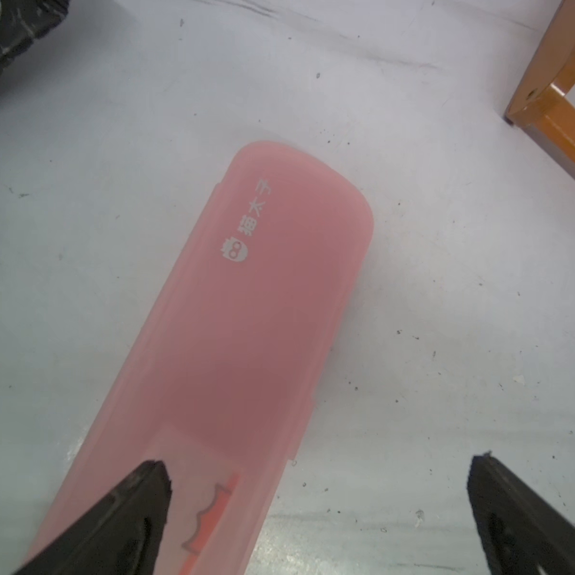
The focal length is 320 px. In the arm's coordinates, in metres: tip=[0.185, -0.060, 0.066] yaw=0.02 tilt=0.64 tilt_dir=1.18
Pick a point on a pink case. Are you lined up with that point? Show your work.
Pink case: pixel (208, 402)
Where the gripper would land if it went straight down: (272, 419)
Error right in the image ≈ -0.029 m
Error up in the image ≈ 0.009 m
Image right, in the arm's axes = (cos(yaw), sin(yaw)) = (cos(0.02), sin(0.02)) = (1.000, 0.020)
Image up, in the arm's axes = (-sin(yaw), cos(yaw)) = (-0.020, 1.000)
Move = error right × image right + error up × image up = -0.029 × (1.000, 0.020) + 0.009 × (-0.020, 1.000) = (-0.029, 0.008) m
Target = tip + move = (0.185, -0.060) + (-0.029, 0.008) = (0.156, -0.052) m
Distance to move = √((-0.029)² + 0.008²) = 0.030 m
Lined up (within 0.02 m)? 0.030 ≥ 0.02, so no
